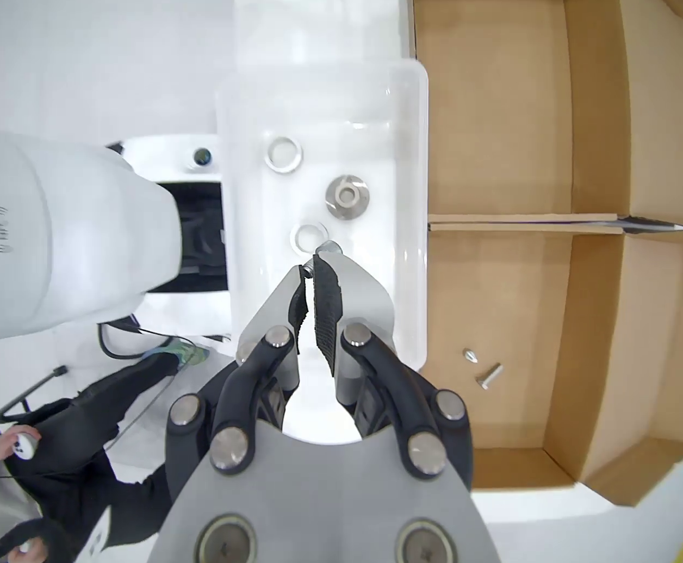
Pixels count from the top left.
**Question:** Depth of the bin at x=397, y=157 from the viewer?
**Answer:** Approx. 32.1 cm.

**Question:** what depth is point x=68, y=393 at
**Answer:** Approx. 120.9 cm.

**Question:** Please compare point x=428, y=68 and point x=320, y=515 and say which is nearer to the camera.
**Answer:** Point x=320, y=515.

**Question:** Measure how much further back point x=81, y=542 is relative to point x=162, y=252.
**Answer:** Approx. 27.6 cm.

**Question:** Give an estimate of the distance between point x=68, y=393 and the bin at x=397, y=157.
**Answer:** Approx. 185.1 cm.

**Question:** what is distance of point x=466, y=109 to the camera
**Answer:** Approx. 30.8 cm.

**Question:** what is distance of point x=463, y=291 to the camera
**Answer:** Approx. 34.4 cm.

